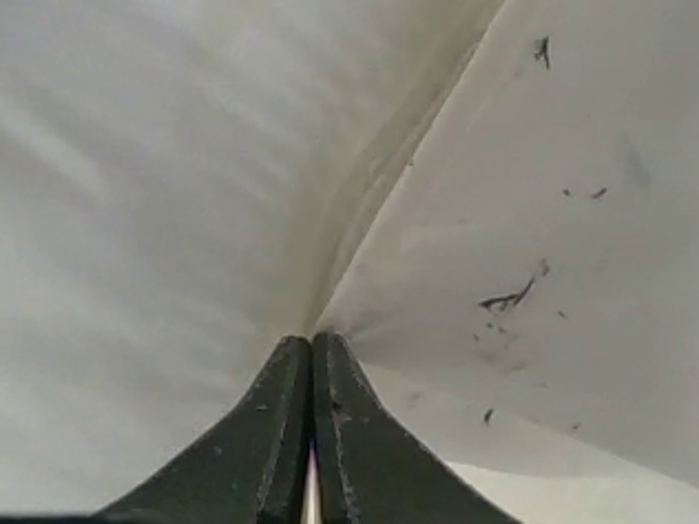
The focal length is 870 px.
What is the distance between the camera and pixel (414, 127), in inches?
Depth: 6.3 inches.
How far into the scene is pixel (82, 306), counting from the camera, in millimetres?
Somewhere near 180 millimetres.
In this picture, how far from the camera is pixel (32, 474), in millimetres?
About 188 millimetres from the camera.
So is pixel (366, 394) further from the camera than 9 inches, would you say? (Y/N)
N
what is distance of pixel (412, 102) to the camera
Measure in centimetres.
I'd say 16.2 centimetres.
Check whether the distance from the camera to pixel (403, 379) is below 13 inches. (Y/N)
Y
